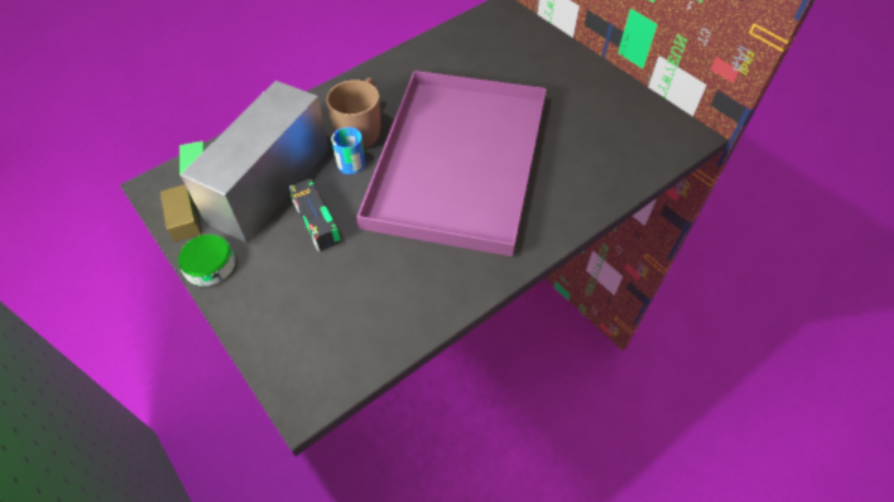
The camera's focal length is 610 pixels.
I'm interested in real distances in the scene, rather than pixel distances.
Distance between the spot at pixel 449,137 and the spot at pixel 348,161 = 20.3 centimeters
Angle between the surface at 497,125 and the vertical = 90 deg
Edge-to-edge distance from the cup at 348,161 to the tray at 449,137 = 3.3 centimeters
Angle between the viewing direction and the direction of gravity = 35 deg
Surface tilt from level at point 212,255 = 0 deg
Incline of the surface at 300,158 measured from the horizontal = 90 deg
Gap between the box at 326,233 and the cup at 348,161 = 6.9 centimeters
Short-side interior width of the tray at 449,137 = 25.8 centimeters
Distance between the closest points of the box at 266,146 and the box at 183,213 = 1.2 centimeters
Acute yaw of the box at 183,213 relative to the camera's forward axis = 22 deg
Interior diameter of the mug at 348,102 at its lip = 8.8 centimeters
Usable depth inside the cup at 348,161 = 6.4 centimeters
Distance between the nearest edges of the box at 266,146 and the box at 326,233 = 1.6 centimeters
